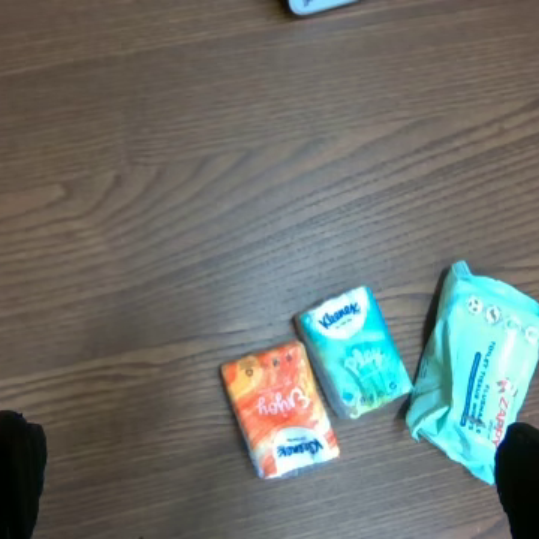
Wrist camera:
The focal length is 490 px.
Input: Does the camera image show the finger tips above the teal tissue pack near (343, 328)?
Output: no
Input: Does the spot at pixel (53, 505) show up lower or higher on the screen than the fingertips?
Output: lower
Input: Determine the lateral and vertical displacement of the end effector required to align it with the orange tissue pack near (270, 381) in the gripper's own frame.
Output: right 0.002 m; down 0.116 m
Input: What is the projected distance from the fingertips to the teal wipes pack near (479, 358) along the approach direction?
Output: approximately 0.187 m
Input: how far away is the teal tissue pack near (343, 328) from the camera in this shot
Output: approximately 0.303 m
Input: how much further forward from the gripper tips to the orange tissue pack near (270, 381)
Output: approximately 0.163 m
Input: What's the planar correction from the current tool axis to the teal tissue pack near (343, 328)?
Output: right 0.047 m; down 0.093 m
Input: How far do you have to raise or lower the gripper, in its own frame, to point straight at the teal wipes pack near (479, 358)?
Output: down 0.117 m
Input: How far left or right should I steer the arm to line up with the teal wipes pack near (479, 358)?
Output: right 0.137 m
